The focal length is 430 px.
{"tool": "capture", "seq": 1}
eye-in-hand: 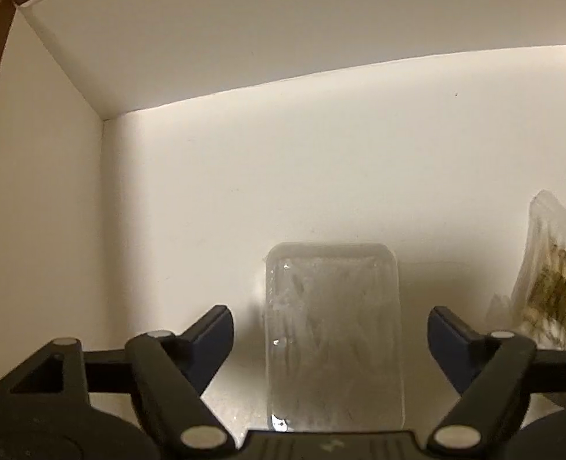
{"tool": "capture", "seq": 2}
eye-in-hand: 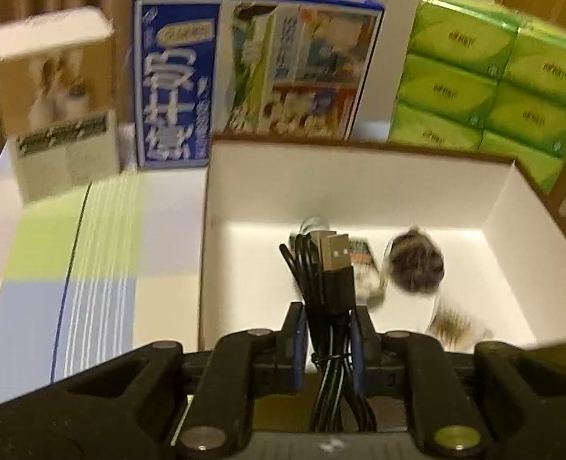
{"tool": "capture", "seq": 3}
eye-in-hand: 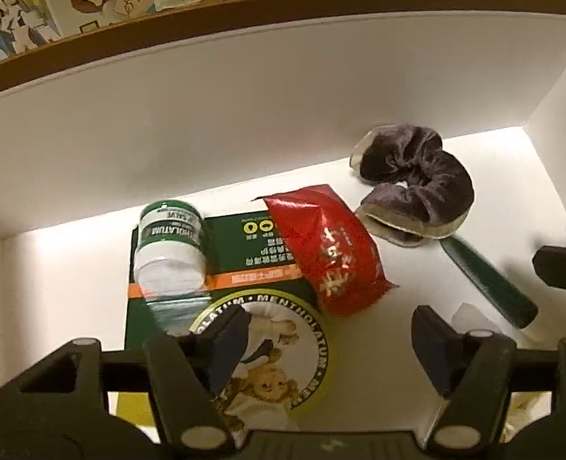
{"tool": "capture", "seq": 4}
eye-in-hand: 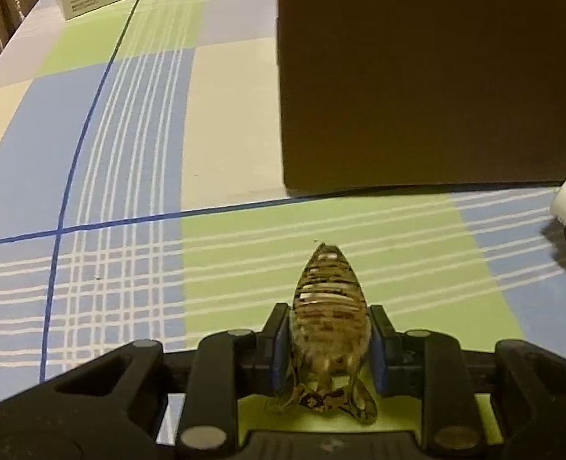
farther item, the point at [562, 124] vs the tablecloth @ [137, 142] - The tablecloth @ [137, 142]
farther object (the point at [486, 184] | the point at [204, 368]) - The point at [486, 184]
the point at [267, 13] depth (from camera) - 14.1 inches
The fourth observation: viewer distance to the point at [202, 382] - 3.2 inches
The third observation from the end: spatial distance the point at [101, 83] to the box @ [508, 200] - 18.7 inches
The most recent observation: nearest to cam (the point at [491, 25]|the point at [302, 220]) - The point at [491, 25]
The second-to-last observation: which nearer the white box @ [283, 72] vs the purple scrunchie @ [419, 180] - The white box
